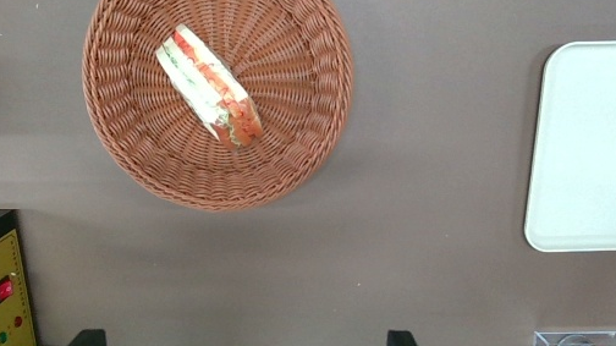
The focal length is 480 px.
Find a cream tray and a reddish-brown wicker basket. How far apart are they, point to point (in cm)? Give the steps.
Cream tray: pixel (605, 142), depth ≈ 58.8 cm
Reddish-brown wicker basket: pixel (135, 137), depth ≈ 55.8 cm
Difference in the image plane ≈ 57.7 cm
Depth difference = 58.8 - 55.8 = 3.0 cm
Total distance = √(difference in the image plane² + depth difference²) = √(57.7² + 3.0²) = 57.8 cm
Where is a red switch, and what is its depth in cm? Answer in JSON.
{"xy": [5, 287], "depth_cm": 57.9}
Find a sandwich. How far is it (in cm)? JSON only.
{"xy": [205, 83], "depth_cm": 47.0}
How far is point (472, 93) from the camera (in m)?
0.573
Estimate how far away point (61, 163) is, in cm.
59.6
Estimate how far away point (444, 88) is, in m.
0.571
